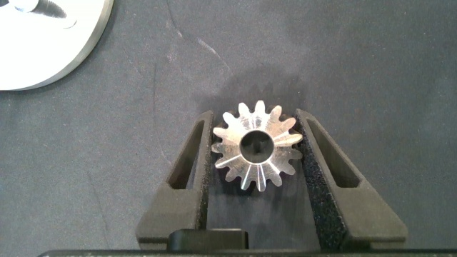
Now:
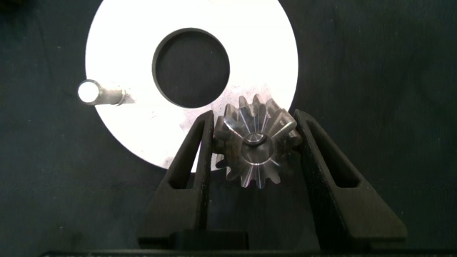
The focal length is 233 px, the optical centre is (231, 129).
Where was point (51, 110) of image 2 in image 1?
out of view
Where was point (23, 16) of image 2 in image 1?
out of view
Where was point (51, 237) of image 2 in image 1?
out of view
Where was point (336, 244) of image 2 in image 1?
on the gripper
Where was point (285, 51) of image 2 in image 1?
out of view
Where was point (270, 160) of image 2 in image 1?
moved
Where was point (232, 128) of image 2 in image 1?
moved
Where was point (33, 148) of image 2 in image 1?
out of view
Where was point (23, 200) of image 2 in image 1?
out of view
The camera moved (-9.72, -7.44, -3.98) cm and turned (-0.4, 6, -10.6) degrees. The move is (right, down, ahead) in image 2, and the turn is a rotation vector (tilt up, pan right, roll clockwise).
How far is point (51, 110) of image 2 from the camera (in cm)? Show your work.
Same point in image 1: out of view, so can't triangulate
Depth ≈ 16.3 cm
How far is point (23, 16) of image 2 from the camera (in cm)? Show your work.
Same point in image 1: out of view, so can't triangulate
Depth ≈ 15.5 cm
